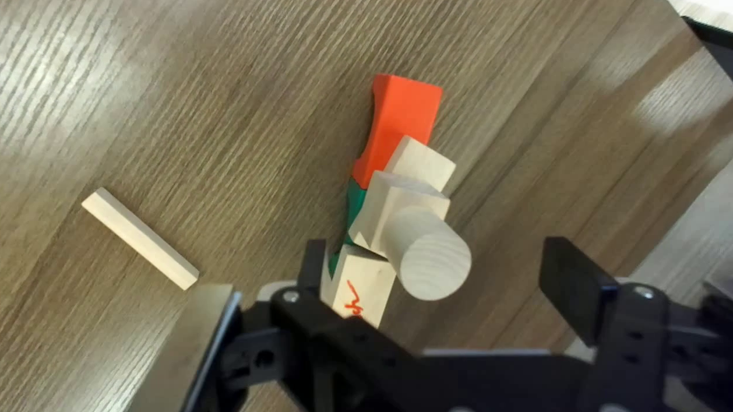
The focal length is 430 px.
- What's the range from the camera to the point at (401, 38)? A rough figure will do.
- 245 millimeters
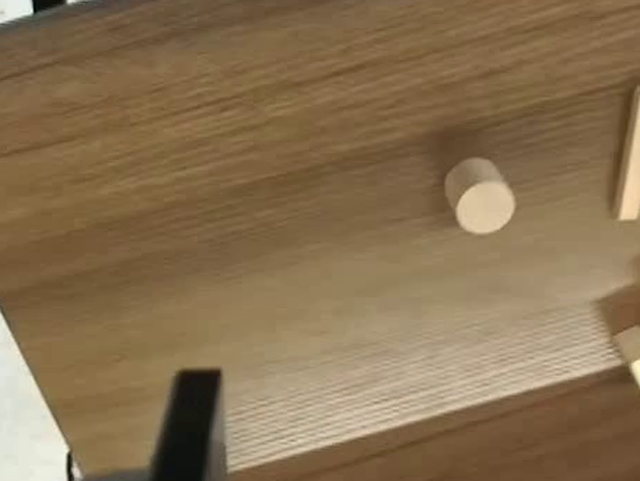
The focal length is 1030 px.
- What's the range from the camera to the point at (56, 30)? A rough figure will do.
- 480 millimeters
